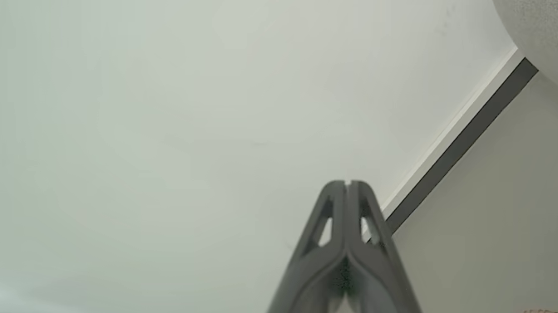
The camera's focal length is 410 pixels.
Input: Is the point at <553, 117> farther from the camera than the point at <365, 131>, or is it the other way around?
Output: the point at <365, 131>
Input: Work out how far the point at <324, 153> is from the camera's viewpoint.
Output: 790 mm
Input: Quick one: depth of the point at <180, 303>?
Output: 1020 mm
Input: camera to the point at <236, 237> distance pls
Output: 905 mm
